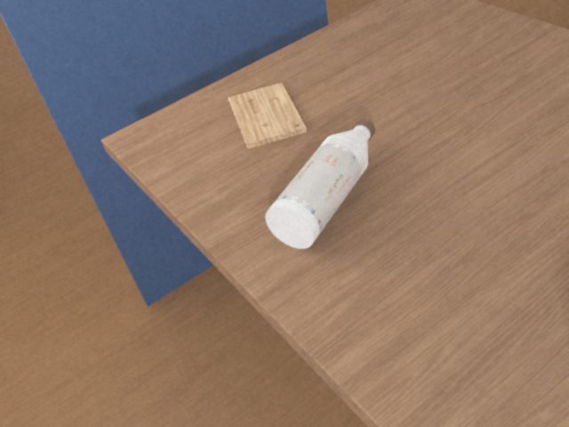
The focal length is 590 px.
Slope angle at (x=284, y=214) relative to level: 90°
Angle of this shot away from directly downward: 47°
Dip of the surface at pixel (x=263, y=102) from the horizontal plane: 0°
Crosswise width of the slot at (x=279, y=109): 0.020 m
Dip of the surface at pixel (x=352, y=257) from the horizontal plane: 0°
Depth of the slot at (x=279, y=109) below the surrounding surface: 0.003 m
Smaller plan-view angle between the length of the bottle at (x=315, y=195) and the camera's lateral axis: 59°
